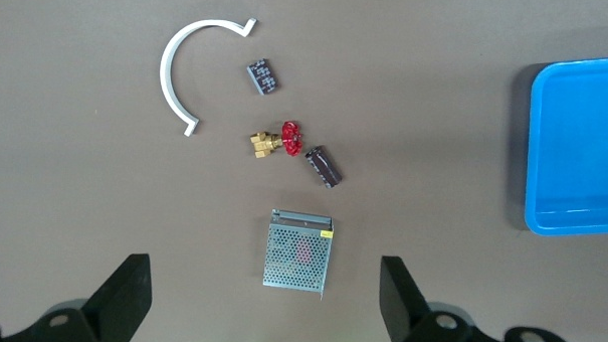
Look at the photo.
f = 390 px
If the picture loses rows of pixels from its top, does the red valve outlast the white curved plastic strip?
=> yes
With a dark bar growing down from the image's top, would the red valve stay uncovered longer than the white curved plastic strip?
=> yes
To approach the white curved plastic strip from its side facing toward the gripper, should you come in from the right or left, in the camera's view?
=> right
